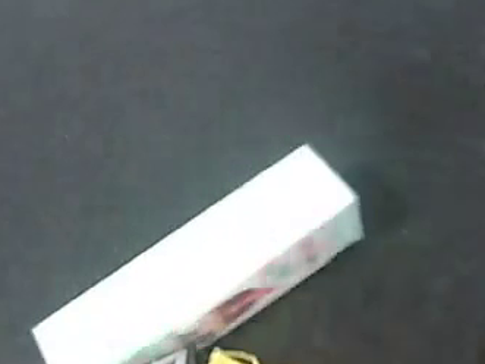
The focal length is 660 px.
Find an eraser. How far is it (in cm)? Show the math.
Position in the image: (258, 242)
Edges: (168, 236), (230, 329)
Span in the image = sqrt((230 - 168)^2 + (329 - 236)^2) = 112 px
Real span ≈ 2.3 cm
Distance from the camera = focal length * real span / span in the image = 660 * 2.3 / 112 = 13.6 cm
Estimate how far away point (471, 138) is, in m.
0.142
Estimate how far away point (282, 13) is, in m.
0.169
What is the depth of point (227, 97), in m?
0.164
